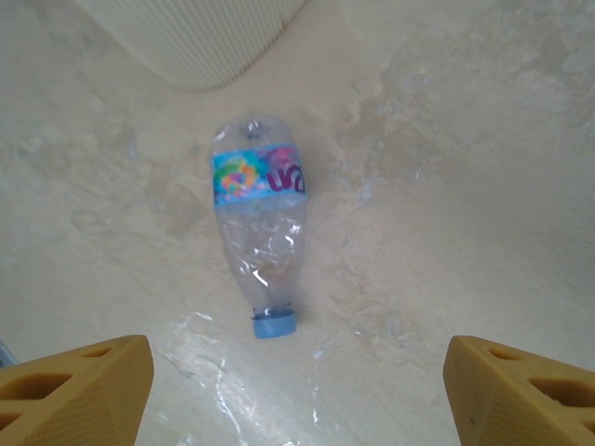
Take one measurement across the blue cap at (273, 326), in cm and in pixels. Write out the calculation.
Real size ~ 3.0 cm
Edge pixels: (254, 330), (295, 323)
Size in pixels = sqrt((295 - 254)**2 + (330 - 323)**2) = 42 px
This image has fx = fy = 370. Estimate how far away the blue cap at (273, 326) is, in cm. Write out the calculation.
Distance = focal length * real size / size in pixels = 370 * 3.0 / 42 = 26.4 cm
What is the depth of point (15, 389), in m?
0.069
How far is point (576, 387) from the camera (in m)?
0.069
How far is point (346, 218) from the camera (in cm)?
29.6
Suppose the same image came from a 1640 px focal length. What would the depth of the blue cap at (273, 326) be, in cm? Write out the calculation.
Distance = focal length * real size / size in pixels = 1640 * 3.0 / 42 = 117.1 cm
